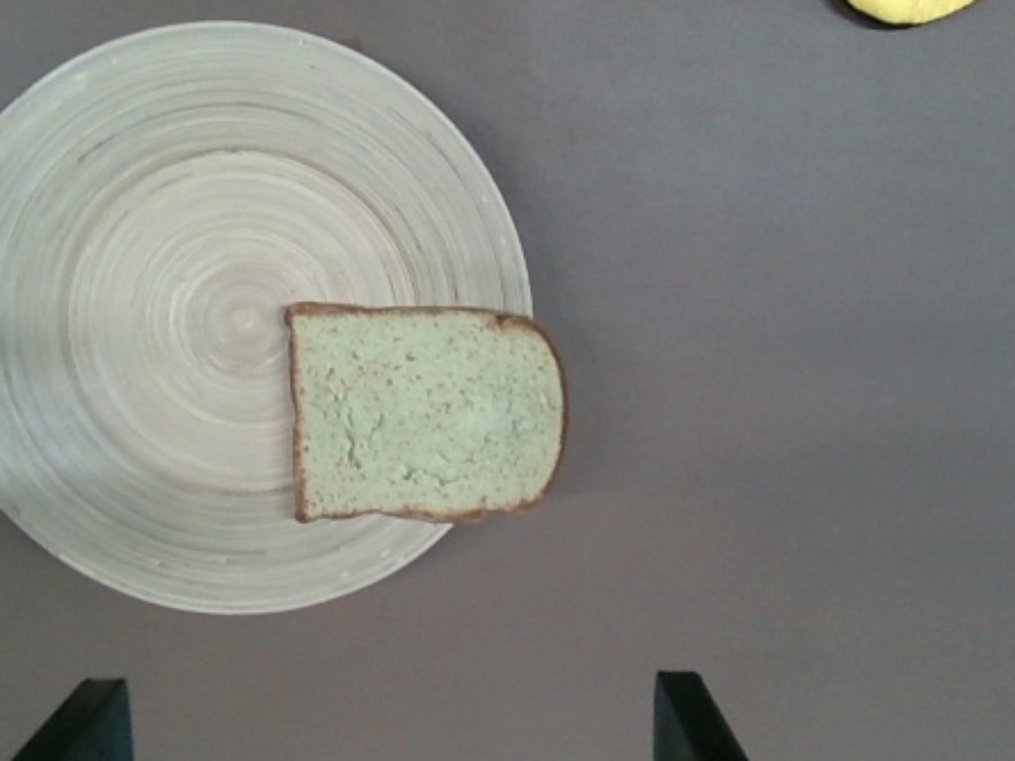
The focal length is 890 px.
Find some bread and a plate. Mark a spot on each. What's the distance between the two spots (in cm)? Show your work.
Bread: pixel (433, 405), depth ~ 45.1 cm
Plate: pixel (200, 177), depth ~ 45.5 cm
Difference across the image ~ 16.8 cm
Depth difference = 45.5 - 45.1 = 0.4 cm
Distance = sqrt(difference across the image**2 + depth difference**2) = sqrt(16.8**2 + 0.4**2) = 16.8 cm
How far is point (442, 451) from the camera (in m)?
0.45
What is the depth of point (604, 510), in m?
0.53
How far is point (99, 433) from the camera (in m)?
0.47
